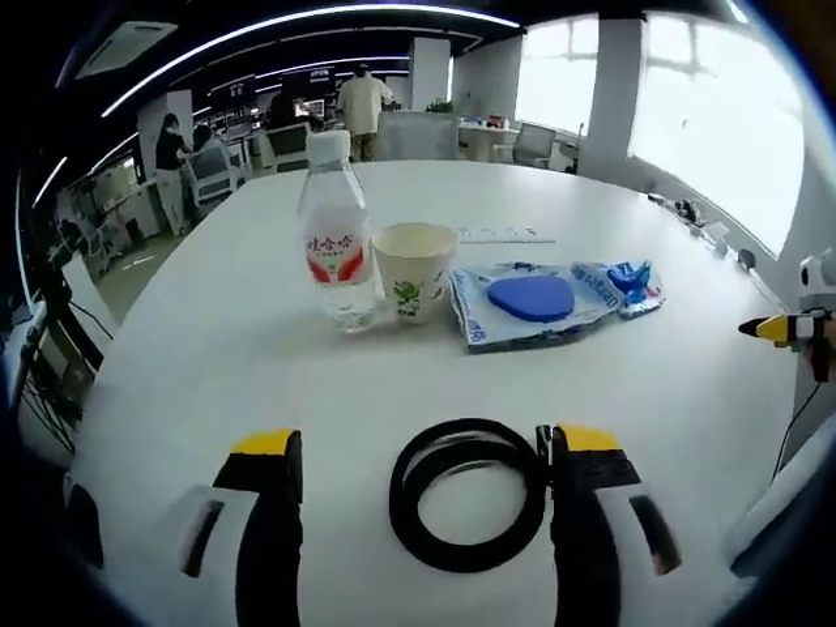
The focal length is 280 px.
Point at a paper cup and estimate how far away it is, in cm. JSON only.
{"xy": [414, 271], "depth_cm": 21.8}
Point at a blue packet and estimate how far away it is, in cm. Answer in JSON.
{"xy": [630, 282], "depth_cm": 31.4}
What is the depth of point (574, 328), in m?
0.25
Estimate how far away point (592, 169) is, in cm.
120.7
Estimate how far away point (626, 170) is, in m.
1.20
